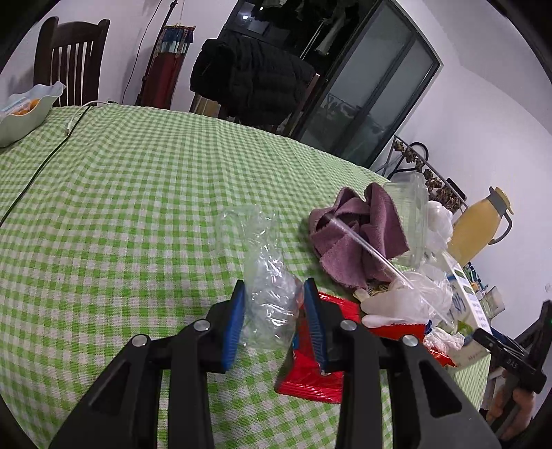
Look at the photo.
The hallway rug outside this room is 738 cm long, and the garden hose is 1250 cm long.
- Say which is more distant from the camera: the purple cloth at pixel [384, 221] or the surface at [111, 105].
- The surface at [111, 105]
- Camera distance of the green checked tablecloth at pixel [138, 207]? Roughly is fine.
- 17 centimetres
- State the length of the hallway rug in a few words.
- 738 cm
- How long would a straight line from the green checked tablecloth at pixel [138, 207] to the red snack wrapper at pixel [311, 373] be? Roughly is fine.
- 20 centimetres
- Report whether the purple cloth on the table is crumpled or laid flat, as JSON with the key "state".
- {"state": "crumpled"}
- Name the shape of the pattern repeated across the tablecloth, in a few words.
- Small squares
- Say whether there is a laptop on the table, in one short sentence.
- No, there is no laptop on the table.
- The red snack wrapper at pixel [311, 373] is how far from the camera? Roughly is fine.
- 13 centimetres
